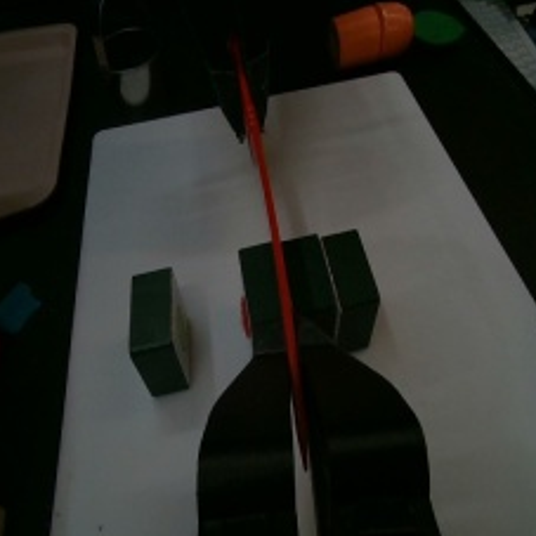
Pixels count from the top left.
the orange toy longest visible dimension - 79 mm
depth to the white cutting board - 249 mm
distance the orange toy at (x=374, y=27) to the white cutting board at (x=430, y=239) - 183 mm
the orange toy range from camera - 341 mm
